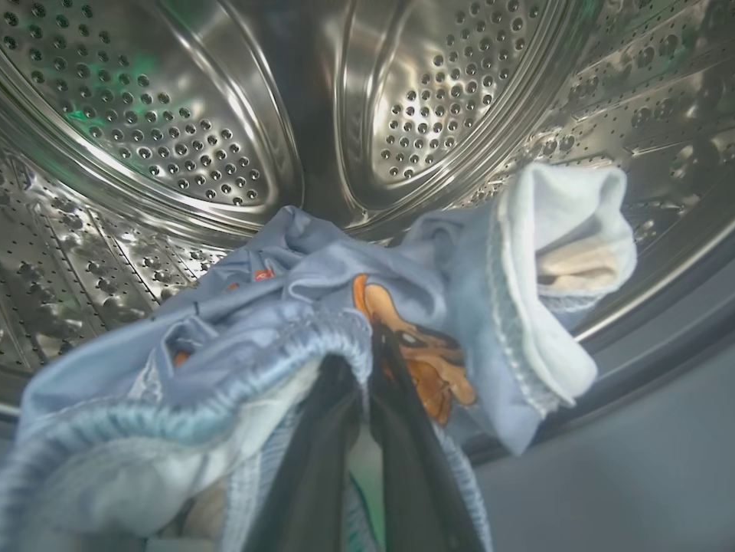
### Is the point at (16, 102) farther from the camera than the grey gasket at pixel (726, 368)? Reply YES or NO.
YES

